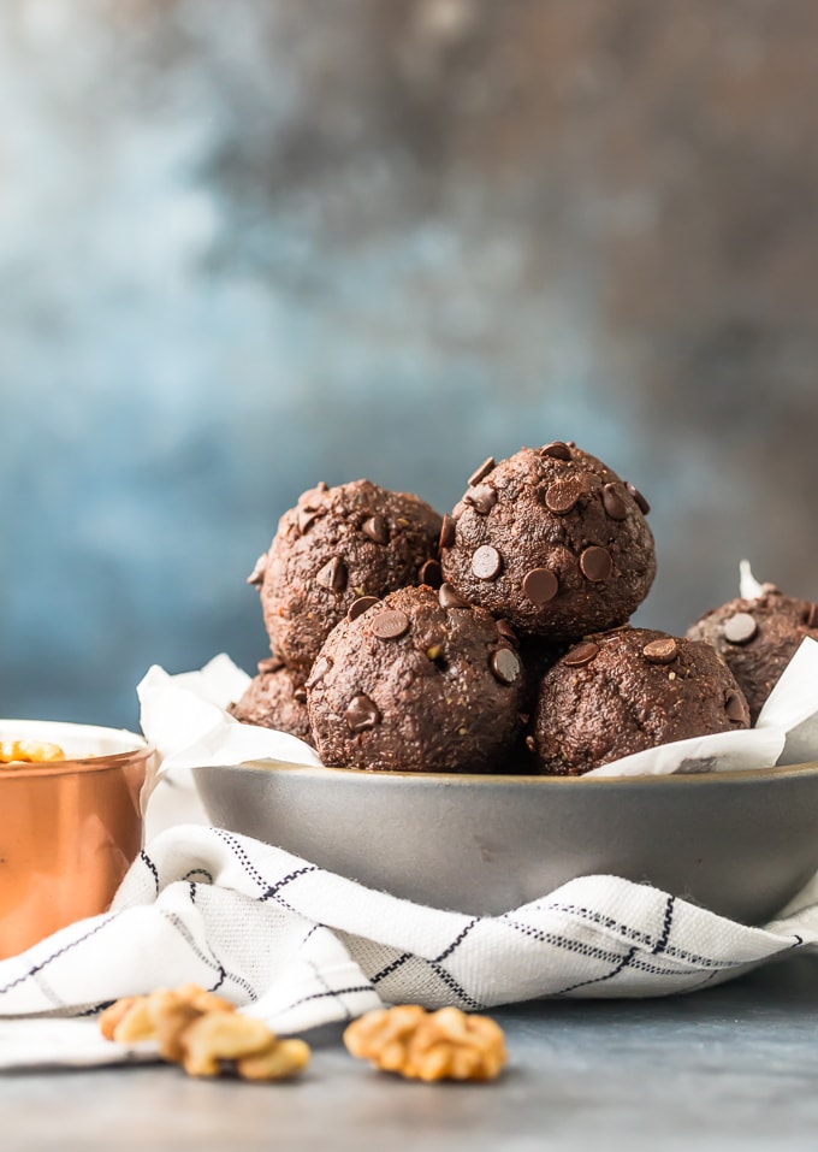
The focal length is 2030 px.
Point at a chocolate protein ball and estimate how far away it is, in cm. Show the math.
Pixel: (418, 687)
Edges: (307, 697), (523, 678)
Span in the image = √((523 − 307)² + (697 − 678)²) = 217 px
True span ≈ 4.2 cm
Depth = focal length × true span / span in the image = 2030 × 4.2 / 217 = 39.3 cm
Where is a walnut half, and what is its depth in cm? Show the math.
Pixel: (203, 1033)
Edges: (107, 1009), (307, 1062)
Span in the image = √((307 − 107)² + (1062 − 1009)²) = 207 px
True span ≈ 3.3 cm
Depth = focal length × true span / span in the image = 2030 × 3.3 / 207 = 32.4 cm
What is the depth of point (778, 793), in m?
0.381
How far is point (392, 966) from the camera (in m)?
0.373
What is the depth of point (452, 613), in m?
0.395
